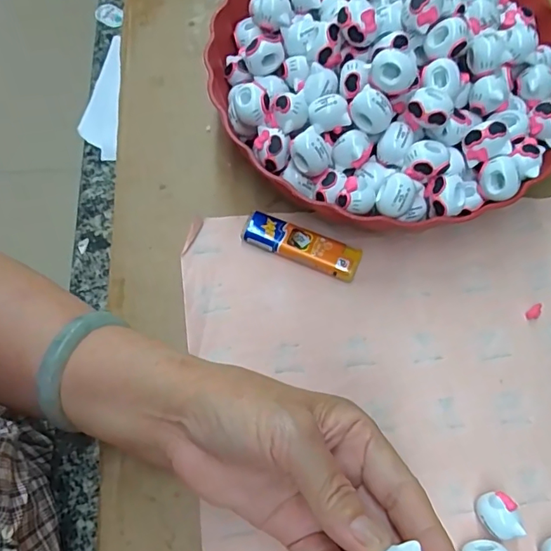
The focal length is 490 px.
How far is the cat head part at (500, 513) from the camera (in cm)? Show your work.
Endpoints: (491, 491), (507, 541)
True span ≈ 2.9 cm
Apparent span = √((507 − 491)² + (541 − 491)²) = 52 px
Depth = focal length × true span / apparent span = 490 × 2.9 / 52 = 27.3 cm
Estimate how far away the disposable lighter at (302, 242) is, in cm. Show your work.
Endpoints: (246, 224), (358, 267)
True span ≈ 8.1 cm
Apparent span = √((358 − 246)² + (267 − 224)²) = 120 px
Depth = focal length × true span / apparent span = 490 × 8.1 / 120 = 33.1 cm
